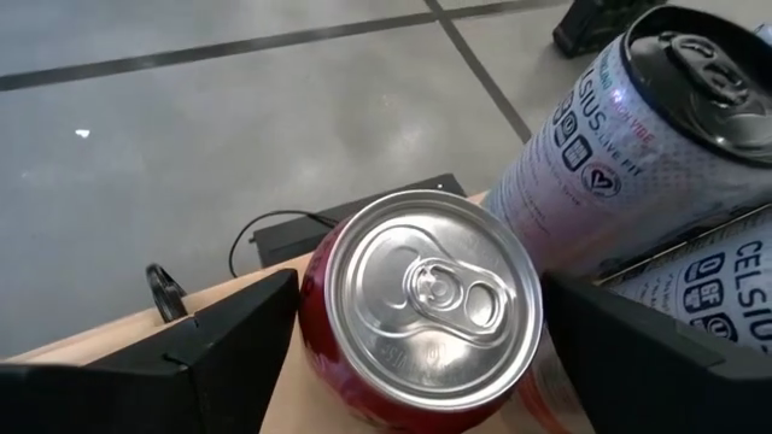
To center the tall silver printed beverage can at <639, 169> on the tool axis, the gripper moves 5.4 cm to the right and 3.4 cm up.
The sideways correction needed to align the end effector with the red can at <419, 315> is 0.3 cm to the left.
